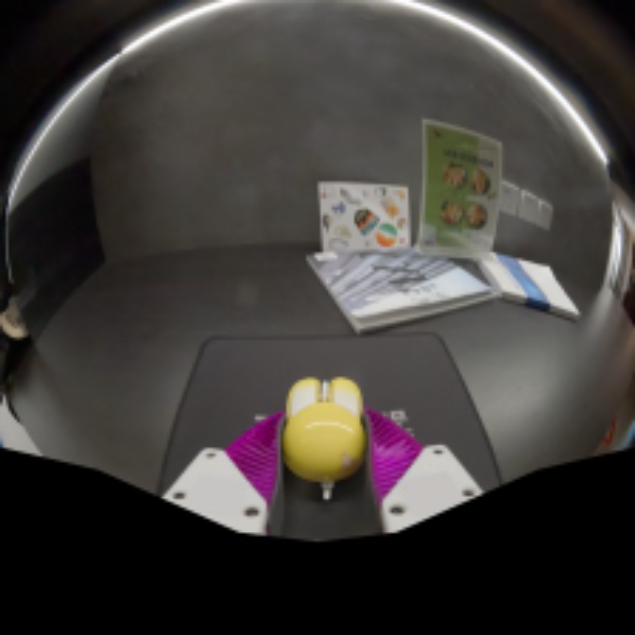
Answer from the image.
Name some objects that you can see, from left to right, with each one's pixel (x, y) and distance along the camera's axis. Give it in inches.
- black mat: [231, 384], 9.5 in
- magazine: [352, 216], 19.3 in
- white and blue booklet: [375, 290], 14.8 in
- magazine: [460, 168], 15.2 in
- white wall socket: [508, 202], 18.6 in

